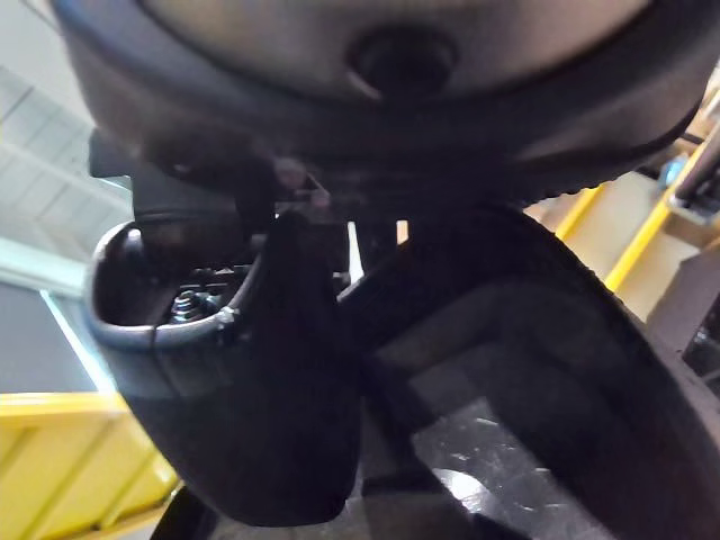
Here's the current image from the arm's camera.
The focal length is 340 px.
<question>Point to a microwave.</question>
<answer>no microwave in this image</answer>
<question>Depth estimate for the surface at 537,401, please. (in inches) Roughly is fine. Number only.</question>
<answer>3</answer>
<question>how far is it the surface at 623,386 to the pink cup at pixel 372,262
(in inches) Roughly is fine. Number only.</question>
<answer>no pink cup in view</answer>
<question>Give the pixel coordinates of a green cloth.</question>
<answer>green cloth not found</answer>
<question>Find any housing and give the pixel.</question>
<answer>258,372</answer>
